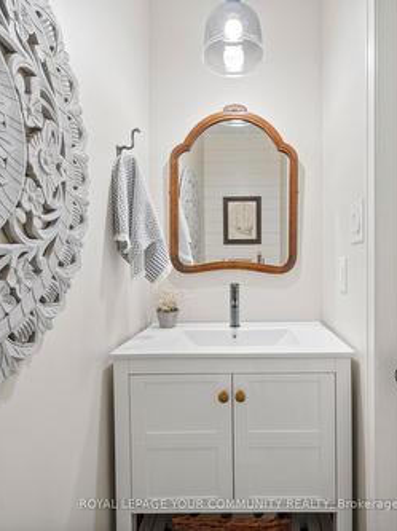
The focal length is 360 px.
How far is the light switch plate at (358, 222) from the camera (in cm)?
117.4
